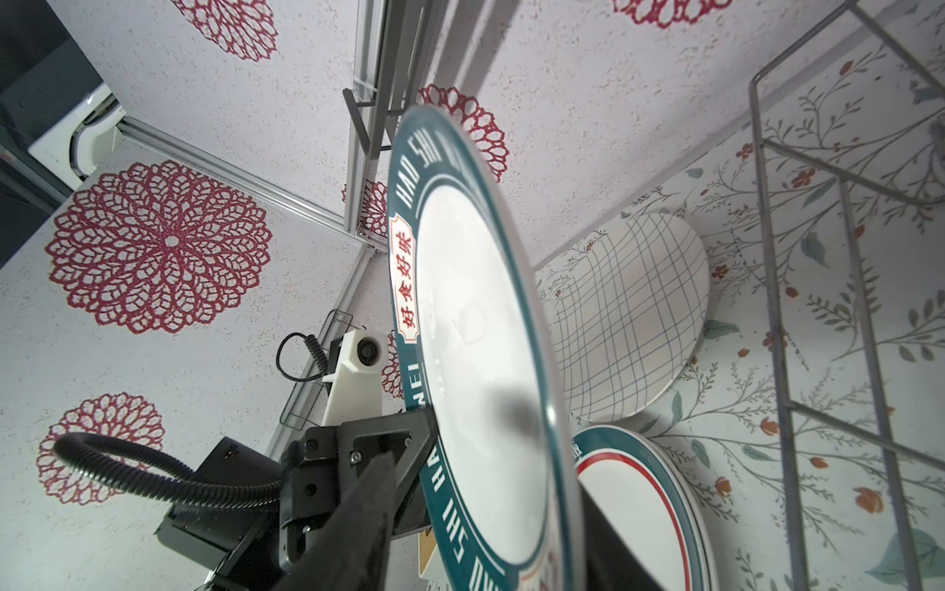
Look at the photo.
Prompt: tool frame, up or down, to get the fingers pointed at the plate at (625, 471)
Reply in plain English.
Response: In the gripper frame, pointing straight at the plate at (625, 471) requires the gripper to move down.

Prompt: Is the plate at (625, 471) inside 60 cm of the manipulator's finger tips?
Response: Yes.

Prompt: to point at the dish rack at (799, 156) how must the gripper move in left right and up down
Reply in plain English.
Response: The sideways and vertical offset from the gripper's axis to the dish rack at (799, 156) is 29.8 cm to the right and 5.5 cm up.

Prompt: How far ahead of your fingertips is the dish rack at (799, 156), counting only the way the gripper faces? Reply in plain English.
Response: The dish rack at (799, 156) lies ahead of the gripper tips, along the gripper axis, by 25.8 cm.

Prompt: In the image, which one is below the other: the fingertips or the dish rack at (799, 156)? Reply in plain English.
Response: The fingertips appear below the dish rack at (799, 156) in the image.

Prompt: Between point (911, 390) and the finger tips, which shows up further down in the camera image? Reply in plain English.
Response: The finger tips are further down in the camera image.

